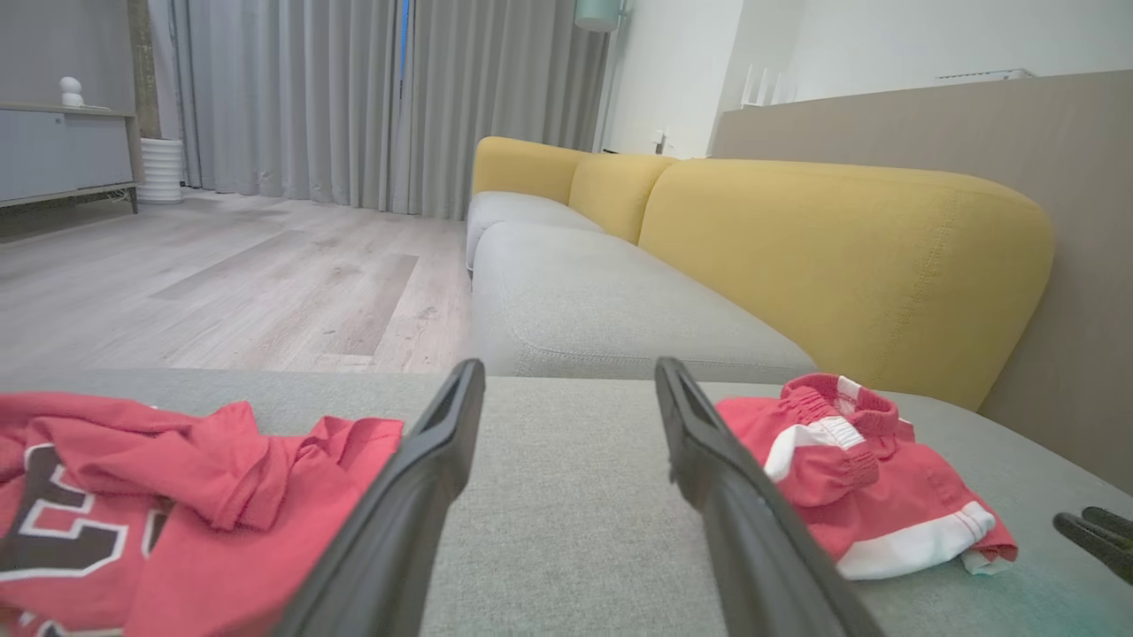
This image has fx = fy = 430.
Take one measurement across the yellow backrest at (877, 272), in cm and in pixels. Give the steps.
Physical span ≈ 110.3 cm
Endpoints: (643, 222), (1035, 306)
Span in the image = √((1035 - 643)² + (306 - 222)²) = 401 px
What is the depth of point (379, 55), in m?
2.964
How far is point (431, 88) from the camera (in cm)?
310.8
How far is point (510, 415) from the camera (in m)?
0.354
